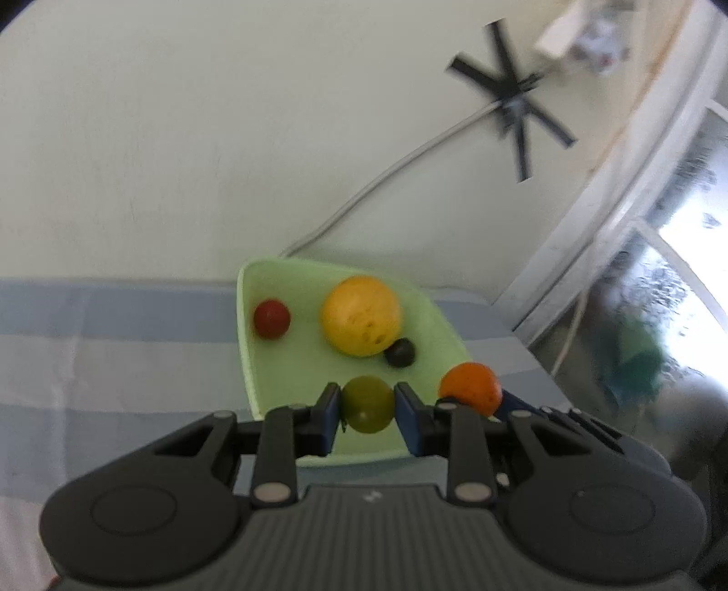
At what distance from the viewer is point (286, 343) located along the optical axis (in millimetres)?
264

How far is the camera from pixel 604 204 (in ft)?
1.353

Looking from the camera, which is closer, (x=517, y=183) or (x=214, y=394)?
(x=214, y=394)

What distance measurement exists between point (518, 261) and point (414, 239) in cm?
23.7

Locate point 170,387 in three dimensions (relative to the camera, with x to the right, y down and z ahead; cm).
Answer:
(-13.0, 5.0, 18.7)

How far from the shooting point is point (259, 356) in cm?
24.2

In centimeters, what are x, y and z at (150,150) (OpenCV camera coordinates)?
(-14.7, -10.6, 17.0)

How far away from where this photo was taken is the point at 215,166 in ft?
0.672

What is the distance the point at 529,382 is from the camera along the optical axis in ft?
1.231

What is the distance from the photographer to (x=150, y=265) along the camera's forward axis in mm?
232

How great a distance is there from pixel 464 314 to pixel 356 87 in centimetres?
30.5

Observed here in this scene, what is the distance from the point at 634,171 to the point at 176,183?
58.3 centimetres

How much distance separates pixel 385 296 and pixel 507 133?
0.217 m

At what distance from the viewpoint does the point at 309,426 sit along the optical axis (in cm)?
9.9

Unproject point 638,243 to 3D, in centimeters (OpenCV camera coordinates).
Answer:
(41.9, -10.5, 40.6)

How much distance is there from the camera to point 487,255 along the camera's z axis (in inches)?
17.63

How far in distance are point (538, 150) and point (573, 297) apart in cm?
27.3

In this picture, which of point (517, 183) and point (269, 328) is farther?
point (517, 183)

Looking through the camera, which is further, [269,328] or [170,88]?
[269,328]

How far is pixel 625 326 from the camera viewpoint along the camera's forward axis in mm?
433

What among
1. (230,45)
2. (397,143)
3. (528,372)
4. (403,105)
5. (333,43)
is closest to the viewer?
(230,45)

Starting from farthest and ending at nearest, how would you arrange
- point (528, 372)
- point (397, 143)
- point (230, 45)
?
point (528, 372)
point (397, 143)
point (230, 45)

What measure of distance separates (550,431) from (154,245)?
0.275m
